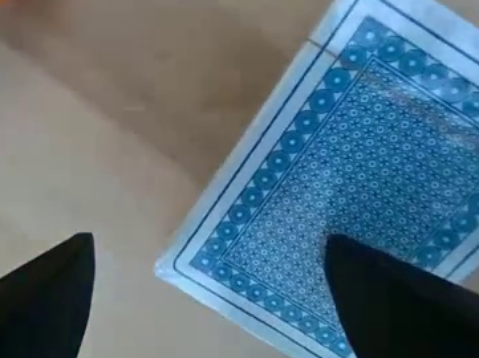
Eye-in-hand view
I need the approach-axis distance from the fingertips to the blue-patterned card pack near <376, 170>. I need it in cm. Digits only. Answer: 1.7
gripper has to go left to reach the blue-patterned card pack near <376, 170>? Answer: nope
